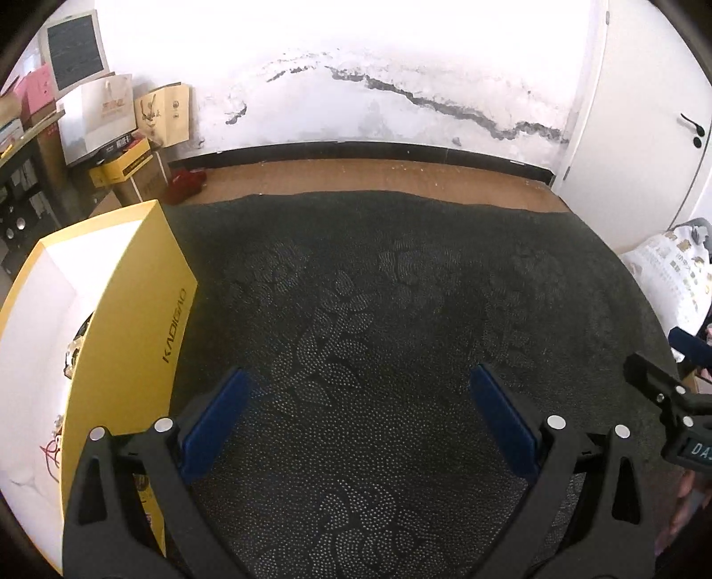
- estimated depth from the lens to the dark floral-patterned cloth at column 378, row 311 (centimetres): 24.4
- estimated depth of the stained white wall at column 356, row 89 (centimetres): 110.1
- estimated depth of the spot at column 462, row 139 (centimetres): 130.4
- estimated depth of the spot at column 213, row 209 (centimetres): 34.1
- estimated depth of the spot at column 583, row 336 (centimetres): 22.8
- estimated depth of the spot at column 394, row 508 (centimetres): 14.0
